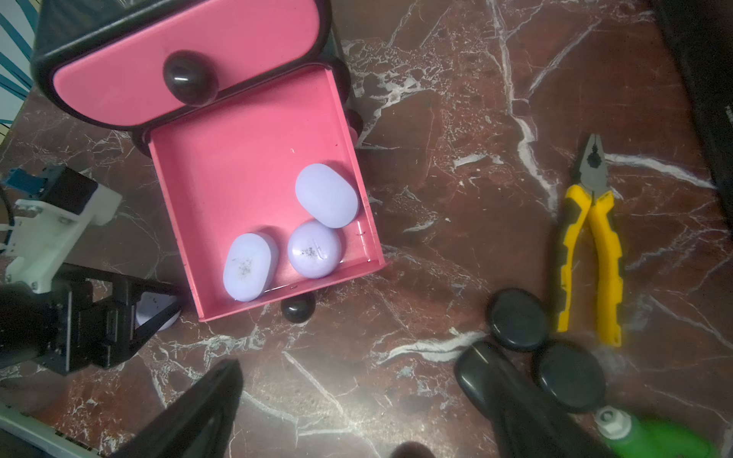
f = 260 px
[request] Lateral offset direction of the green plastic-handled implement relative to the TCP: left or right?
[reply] Right.
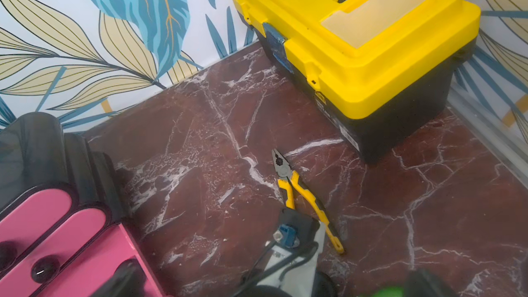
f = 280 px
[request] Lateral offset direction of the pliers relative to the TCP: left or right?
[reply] Right.
